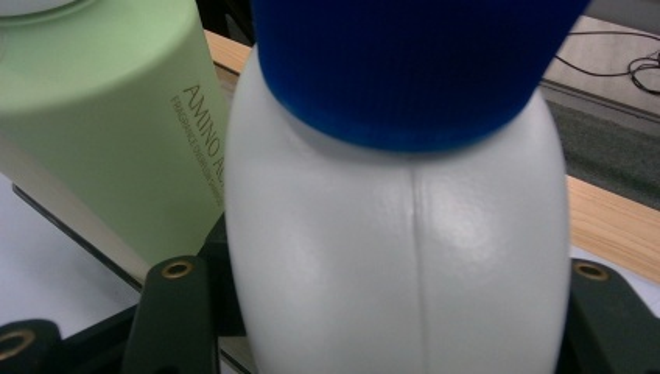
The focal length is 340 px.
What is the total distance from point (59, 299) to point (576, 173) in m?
1.352

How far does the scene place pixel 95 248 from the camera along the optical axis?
0.172 metres

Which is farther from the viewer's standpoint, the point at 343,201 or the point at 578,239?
the point at 578,239

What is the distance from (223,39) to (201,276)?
1.513ft

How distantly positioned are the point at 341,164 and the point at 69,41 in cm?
8.0

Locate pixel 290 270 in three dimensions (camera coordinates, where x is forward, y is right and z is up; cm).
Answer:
(6.1, -0.7, -1.5)

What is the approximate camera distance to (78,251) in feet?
0.832

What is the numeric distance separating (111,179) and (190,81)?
0.131 feet

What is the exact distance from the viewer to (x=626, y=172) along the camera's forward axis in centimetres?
112.7

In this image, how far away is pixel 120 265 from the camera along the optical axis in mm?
165

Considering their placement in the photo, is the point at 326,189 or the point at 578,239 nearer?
the point at 326,189

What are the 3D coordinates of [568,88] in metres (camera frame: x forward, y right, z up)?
(1.366, 0.975, 0.401)

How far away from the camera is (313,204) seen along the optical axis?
0.062 meters

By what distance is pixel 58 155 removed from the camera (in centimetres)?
9.3

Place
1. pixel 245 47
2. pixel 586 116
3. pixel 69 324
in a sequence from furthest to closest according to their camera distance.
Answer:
pixel 586 116 > pixel 245 47 > pixel 69 324

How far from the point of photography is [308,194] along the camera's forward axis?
0.063m

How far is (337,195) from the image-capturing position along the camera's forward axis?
62 millimetres
